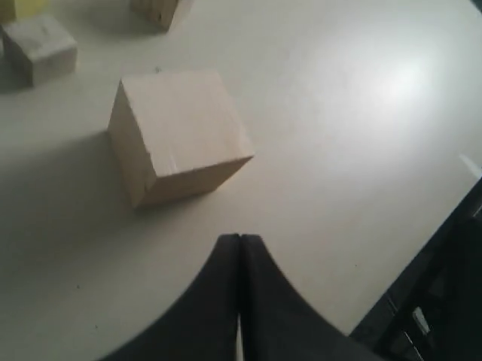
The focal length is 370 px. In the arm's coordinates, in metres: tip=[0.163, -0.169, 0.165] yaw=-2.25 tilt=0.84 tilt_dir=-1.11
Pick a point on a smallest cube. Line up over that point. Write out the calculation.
Smallest cube: pixel (39, 48)
Spot straight below the gripper: (134, 291)
Offset right in the image ≈ -0.095 m
Offset up in the image ≈ 0.175 m
Image right, in the arm's axes = (cos(yaw), sin(yaw)) = (cos(-2.25), sin(-2.25)) = (-0.628, -0.778)
Image up, in the arm's axes = (-sin(yaw), cos(yaw)) = (0.778, -0.628)
Move = offset right × image right + offset up × image up = -0.095 × (-0.628, -0.778) + 0.175 × (0.778, -0.628) = (0.196, -0.036) m
New position = tip + move = (0.163, -0.169) + (0.196, -0.036) = (0.359, -0.205) m
Length of the move = √(0.196² + (-0.036)²) = 0.199 m
Lined up to begin with (within 0.02 m)? 0.199 ≥ 0.02, so no
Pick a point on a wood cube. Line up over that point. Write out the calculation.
Wood cube: pixel (181, 142)
Spot straight below the gripper: (134, 291)
Offset right in the image ≈ 0.006 m
Offset up in the image ≈ 0.092 m
Image right, in the arm's axes = (cos(yaw), sin(yaw)) = (cos(-2.25), sin(-2.25)) = (-0.628, -0.778)
Image up, in the arm's axes = (-sin(yaw), cos(yaw)) = (0.778, -0.628)
Move = offset right × image right + offset up × image up = 0.006 × (-0.628, -0.778) + 0.092 × (0.778, -0.628) = (0.068, -0.062) m
New position = tip + move = (0.163, -0.169) + (0.068, -0.062) = (0.231, -0.231) m
Length of the move = √(0.068² + (-0.062)²) = 0.092 m
Lined up to begin with (within 0.02 m)? 0.092 ≥ 0.02, so no
